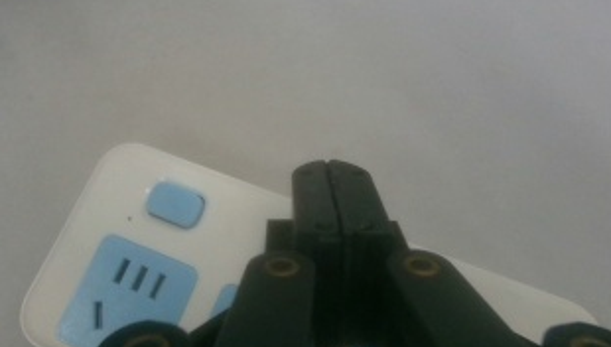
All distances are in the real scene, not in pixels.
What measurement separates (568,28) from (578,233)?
0.092 m

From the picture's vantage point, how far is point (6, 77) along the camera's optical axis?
186 mm

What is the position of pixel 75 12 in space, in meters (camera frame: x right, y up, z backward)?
(-0.109, 0.076, -0.196)

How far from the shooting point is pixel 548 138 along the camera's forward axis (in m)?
0.176

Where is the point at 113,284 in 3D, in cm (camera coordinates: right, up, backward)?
(-5.9, -3.4, -13.0)

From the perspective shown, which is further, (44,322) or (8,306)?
(8,306)

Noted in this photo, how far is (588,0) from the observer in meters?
0.196

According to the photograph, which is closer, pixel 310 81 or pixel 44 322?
pixel 44 322

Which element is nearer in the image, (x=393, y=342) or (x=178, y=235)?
(x=393, y=342)

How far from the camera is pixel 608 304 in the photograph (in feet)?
0.517

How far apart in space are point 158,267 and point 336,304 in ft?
0.241

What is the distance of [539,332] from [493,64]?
0.112 meters

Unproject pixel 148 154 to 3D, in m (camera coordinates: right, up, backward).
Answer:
(-0.053, 0.006, -0.144)

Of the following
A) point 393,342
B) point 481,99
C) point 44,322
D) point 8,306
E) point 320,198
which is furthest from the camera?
point 481,99

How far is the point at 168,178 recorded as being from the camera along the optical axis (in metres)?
0.141

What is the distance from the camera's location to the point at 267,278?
0.068 m

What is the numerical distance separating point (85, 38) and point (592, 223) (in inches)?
8.94

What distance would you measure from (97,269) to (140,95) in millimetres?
83

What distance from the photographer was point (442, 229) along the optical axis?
0.166 metres

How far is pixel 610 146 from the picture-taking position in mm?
175

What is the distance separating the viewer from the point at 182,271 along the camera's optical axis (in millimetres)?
131

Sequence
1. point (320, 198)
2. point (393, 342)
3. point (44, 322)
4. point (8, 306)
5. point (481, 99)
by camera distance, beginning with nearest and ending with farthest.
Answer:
point (393, 342), point (320, 198), point (44, 322), point (8, 306), point (481, 99)

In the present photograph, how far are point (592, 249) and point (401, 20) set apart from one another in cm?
12.0
